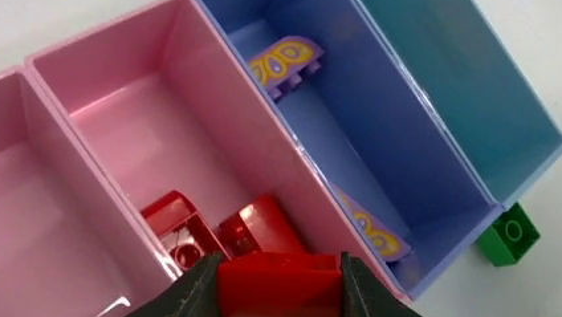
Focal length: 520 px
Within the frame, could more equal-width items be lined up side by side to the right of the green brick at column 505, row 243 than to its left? no
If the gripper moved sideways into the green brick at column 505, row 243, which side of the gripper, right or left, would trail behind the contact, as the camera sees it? left
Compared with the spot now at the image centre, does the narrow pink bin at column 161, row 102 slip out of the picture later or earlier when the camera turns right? earlier
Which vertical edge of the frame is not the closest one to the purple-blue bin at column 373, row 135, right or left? left
